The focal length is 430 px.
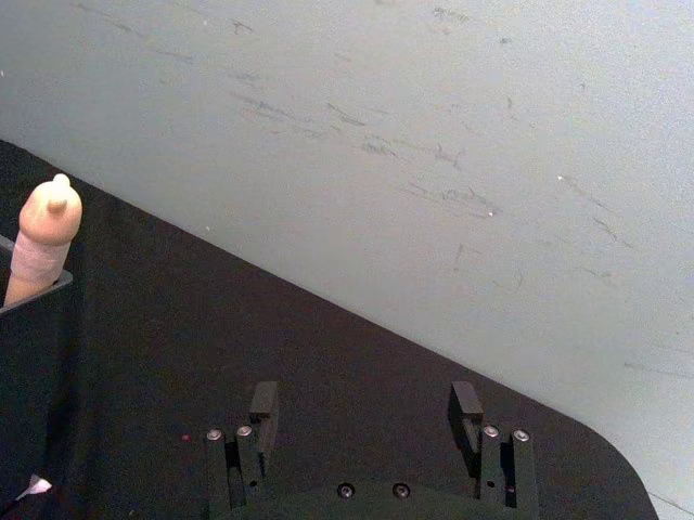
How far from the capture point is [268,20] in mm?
377

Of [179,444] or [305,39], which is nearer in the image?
[179,444]

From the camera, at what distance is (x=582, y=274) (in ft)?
1.248

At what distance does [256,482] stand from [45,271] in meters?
0.104

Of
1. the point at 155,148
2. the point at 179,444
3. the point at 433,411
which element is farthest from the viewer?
the point at 155,148

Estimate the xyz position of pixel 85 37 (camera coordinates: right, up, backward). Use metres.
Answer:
(-0.264, 0.228, -0.431)

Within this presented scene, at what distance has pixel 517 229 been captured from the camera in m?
0.381

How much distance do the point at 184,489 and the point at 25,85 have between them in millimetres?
477

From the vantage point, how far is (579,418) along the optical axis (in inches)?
17.00

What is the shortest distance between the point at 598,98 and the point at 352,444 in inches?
12.84

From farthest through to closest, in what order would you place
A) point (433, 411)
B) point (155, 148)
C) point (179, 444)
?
point (155, 148)
point (433, 411)
point (179, 444)

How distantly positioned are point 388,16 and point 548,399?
39.2 centimetres

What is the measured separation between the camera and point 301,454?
11.60 inches

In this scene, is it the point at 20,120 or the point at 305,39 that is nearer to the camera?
the point at 305,39

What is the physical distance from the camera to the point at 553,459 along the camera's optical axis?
1.209ft

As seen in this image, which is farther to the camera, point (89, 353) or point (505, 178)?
point (505, 178)

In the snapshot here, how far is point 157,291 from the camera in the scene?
14.47 inches

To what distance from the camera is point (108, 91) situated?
445mm

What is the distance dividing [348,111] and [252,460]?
32.7 centimetres

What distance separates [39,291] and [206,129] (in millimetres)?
316

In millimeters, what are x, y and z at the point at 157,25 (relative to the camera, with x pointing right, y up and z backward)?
(-179, 226, -406)

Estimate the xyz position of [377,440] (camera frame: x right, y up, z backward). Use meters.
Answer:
(0.026, -0.138, -0.327)

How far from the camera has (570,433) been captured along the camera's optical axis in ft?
1.317
